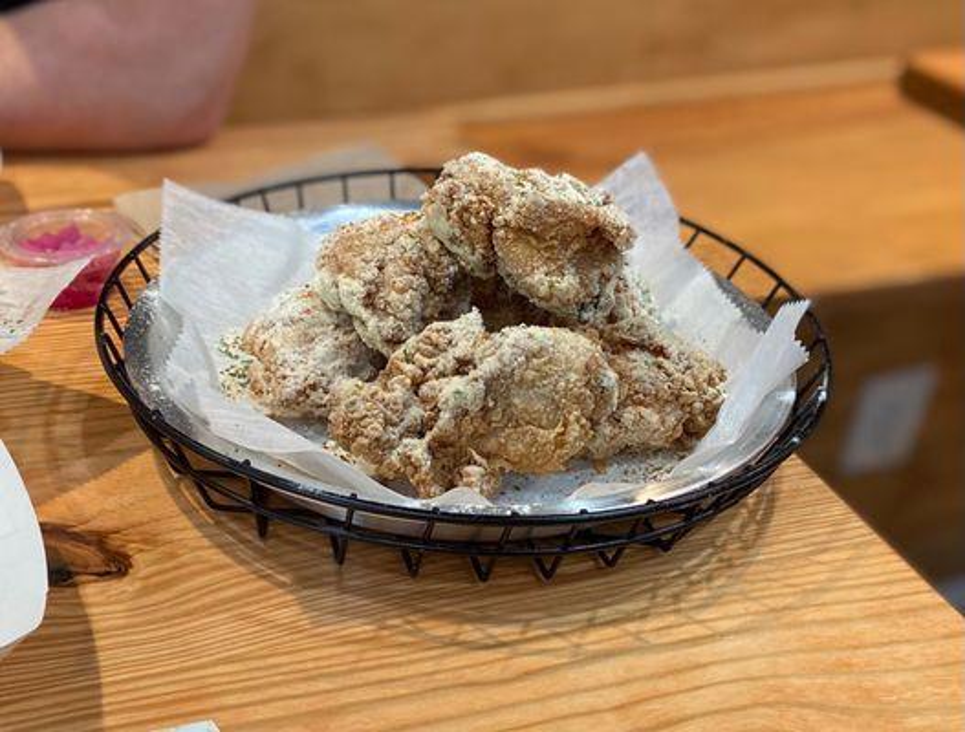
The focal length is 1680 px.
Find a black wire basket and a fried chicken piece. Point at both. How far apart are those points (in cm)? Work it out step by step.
Black wire basket: pixel (445, 526), depth ≈ 51.1 cm
Fried chicken piece: pixel (477, 407), depth ≈ 52.4 cm
Difference across the image ≈ 3.7 cm
Depth difference = 52.4 - 51.1 = 1.3 cm
Distance = √(difference across the image² + depth difference²) = √(3.7² + 1.3²) = 3.9 cm
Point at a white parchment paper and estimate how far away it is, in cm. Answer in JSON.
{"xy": [282, 258], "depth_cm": 64.8}
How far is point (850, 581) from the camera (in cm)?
54.1
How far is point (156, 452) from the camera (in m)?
0.576
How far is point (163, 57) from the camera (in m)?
0.941
